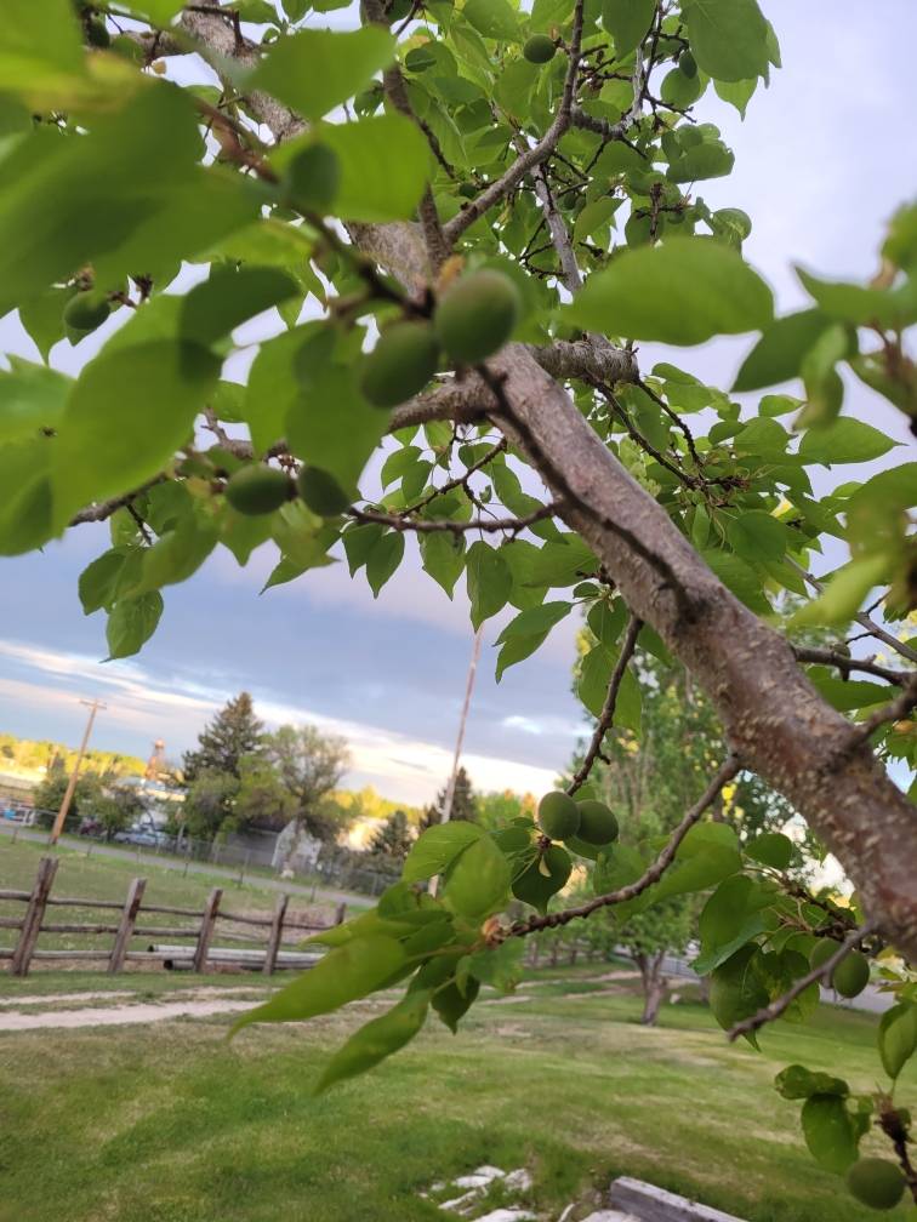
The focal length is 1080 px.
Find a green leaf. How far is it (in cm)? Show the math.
Location: (673, 293)
Edges: (574, 301), (769, 291)
Size in pixels = √((769 − 574)² + (301 − 291)²) = 195 px
Actual size ≈ 8.4 cm
Depth = focal length × actual size ÷ size in pixels = 1080 × 8.4 ÷ 195 = 46.5 cm
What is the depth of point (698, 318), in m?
0.461
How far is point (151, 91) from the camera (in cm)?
44.4
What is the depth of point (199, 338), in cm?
46.2
